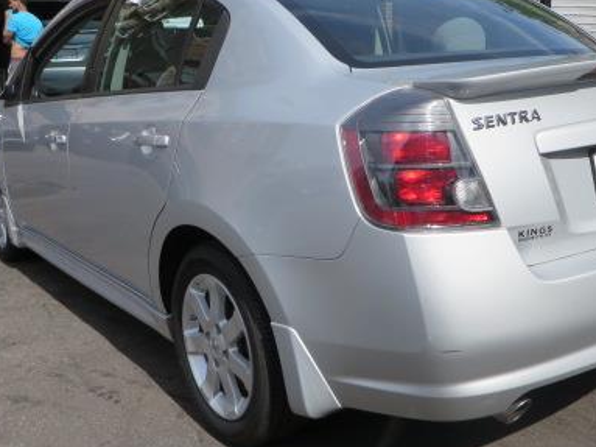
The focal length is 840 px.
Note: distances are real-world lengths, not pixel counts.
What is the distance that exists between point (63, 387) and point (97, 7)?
5.73ft

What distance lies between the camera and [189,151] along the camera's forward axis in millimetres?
2934

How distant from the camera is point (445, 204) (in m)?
2.28

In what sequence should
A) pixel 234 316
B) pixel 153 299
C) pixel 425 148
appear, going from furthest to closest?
pixel 153 299
pixel 234 316
pixel 425 148

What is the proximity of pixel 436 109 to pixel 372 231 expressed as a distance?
380mm

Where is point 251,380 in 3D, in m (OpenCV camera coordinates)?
(-0.15, 0.52, 2.84)

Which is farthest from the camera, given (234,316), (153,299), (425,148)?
(153,299)

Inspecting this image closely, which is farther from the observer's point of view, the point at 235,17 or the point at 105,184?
the point at 105,184

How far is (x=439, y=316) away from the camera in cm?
223

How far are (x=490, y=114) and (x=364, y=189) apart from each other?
0.42 m

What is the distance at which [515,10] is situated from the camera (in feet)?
11.7

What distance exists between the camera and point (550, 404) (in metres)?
3.26

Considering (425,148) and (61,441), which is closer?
(425,148)

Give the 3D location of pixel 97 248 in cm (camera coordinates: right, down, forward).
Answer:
(-89, 11, 380)

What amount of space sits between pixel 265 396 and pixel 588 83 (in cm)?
144

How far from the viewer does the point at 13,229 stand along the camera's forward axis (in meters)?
4.97

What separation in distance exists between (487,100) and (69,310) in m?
2.89

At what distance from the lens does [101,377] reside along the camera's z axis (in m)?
3.69

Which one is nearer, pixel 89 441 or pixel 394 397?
pixel 394 397

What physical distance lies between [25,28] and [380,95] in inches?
394

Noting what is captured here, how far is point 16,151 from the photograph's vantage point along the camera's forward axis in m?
4.57

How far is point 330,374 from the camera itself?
99.2 inches

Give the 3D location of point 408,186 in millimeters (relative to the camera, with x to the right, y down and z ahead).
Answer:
(302, -102, 2278)
